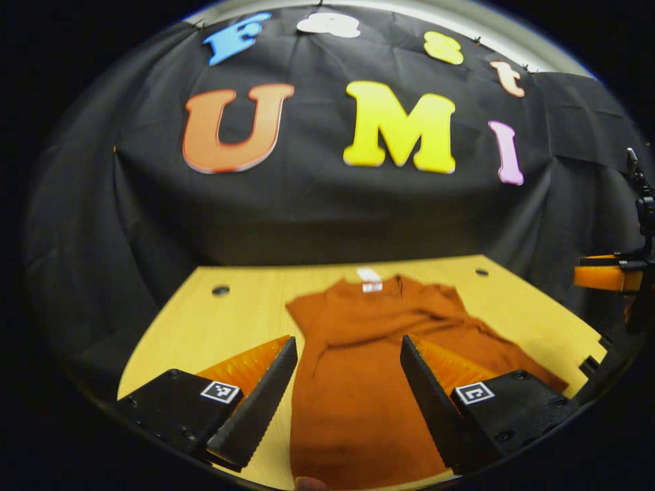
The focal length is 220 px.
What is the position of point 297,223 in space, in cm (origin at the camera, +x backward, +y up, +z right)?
(-56.7, 6.6, -8.0)

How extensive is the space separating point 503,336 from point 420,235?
421mm

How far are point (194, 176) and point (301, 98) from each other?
35.6cm

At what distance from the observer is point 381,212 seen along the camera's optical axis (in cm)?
58.1

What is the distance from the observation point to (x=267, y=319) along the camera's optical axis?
434 millimetres

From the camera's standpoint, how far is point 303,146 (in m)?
0.490

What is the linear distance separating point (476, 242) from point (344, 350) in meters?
0.670

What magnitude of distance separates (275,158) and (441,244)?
0.586m

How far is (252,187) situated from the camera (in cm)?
51.0

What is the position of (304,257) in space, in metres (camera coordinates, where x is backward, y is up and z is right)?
(-0.636, -0.039, -0.068)

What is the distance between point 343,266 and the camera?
670 millimetres

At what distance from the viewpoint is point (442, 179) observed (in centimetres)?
55.0

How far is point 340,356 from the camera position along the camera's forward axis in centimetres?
30.7

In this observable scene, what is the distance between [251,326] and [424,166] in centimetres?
63.2

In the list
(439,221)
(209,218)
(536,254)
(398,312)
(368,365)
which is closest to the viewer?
(368,365)

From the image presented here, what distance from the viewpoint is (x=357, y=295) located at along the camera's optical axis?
0.476m

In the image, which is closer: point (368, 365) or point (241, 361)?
point (241, 361)

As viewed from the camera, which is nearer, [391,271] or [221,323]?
[221,323]

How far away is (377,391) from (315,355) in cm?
11.5

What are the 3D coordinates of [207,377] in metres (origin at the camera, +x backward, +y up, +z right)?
(-0.073, -0.069, -0.060)

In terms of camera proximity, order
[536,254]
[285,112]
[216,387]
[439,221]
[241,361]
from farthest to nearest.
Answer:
[536,254] > [439,221] > [285,112] > [241,361] > [216,387]

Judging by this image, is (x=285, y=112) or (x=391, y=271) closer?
(x=285, y=112)

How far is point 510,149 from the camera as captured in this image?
20.74 inches
